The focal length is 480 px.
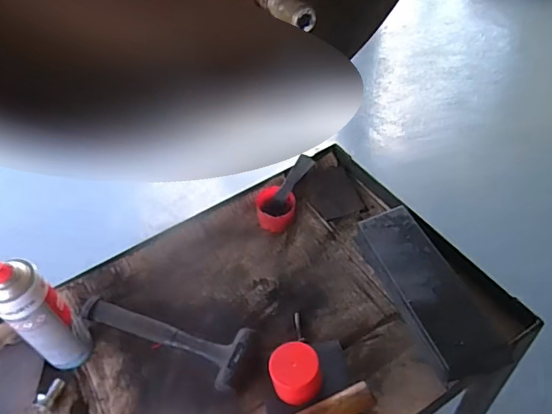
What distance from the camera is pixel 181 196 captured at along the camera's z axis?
1.977 metres

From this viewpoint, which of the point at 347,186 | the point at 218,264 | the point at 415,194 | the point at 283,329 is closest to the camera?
the point at 283,329

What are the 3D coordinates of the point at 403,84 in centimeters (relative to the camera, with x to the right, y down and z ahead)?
(62.3, -59.7, 235.8)

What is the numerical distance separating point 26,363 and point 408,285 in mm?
549

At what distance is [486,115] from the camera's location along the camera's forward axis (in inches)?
83.89

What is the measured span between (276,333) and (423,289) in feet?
0.716

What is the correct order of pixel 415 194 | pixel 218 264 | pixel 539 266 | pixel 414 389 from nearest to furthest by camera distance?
pixel 414 389 → pixel 218 264 → pixel 539 266 → pixel 415 194

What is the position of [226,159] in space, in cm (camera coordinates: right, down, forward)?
(-21.4, -20.2, 207.9)

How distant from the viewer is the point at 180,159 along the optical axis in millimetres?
2101

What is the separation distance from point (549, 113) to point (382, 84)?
29.47 inches

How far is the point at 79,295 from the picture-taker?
2.477 ft

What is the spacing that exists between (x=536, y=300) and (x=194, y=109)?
5.218 ft

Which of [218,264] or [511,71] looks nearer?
[218,264]

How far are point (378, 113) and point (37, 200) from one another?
1.573 metres

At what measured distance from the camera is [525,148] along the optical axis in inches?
72.00

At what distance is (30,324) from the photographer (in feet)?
1.960

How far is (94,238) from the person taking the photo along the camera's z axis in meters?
1.968

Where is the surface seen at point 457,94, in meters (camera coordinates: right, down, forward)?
(0.859, -0.533, 2.287)

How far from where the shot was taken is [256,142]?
2048mm

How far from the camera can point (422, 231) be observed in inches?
28.83

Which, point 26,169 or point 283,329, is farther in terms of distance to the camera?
point 26,169

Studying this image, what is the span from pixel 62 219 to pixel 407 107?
1599 mm

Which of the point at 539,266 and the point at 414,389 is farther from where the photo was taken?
the point at 539,266
